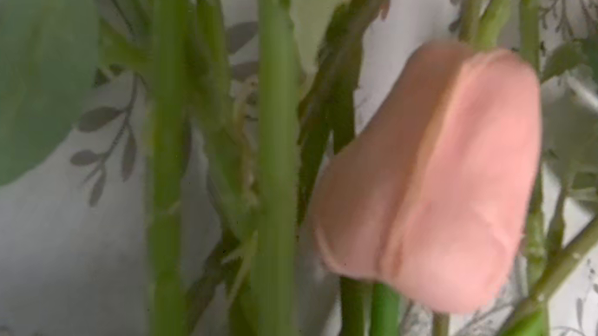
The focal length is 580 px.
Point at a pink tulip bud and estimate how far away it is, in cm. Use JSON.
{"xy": [423, 194], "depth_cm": 8.6}
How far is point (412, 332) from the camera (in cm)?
13.8
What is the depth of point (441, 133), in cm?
8.8
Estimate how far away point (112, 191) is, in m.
0.109
